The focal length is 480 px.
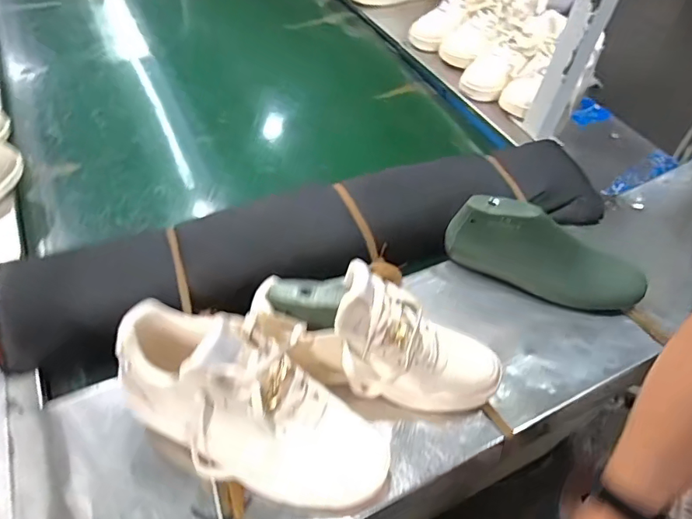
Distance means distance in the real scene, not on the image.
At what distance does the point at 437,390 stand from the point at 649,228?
0.470 metres

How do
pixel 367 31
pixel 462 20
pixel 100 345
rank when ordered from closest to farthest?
pixel 100 345, pixel 462 20, pixel 367 31

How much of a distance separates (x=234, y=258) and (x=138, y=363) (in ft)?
0.722

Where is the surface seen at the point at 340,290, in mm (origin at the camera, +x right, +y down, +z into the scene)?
(-5, 32, 483)

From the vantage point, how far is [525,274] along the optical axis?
628 mm

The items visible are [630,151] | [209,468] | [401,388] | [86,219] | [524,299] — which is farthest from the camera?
[630,151]

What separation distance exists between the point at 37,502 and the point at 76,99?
729mm

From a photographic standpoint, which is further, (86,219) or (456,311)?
(86,219)

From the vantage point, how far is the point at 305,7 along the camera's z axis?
53.03 inches

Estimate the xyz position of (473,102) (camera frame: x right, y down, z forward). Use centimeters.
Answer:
(24.0, -29.1, 92.0)

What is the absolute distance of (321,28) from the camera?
118.8 centimetres

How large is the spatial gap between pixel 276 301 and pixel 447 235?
0.295m

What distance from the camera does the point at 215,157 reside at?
0.843 m

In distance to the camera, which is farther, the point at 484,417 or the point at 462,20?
the point at 462,20

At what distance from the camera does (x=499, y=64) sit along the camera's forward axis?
0.901m

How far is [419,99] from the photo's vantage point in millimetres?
985

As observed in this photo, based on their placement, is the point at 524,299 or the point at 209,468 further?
the point at 524,299

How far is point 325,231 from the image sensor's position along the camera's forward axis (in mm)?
634

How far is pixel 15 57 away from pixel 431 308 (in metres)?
0.939

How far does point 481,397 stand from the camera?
0.492 meters

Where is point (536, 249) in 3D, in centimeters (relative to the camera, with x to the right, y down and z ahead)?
(24.6, -1.2, 62.1)

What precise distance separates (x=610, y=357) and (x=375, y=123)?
59.6cm

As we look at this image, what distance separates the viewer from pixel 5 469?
1.490 ft
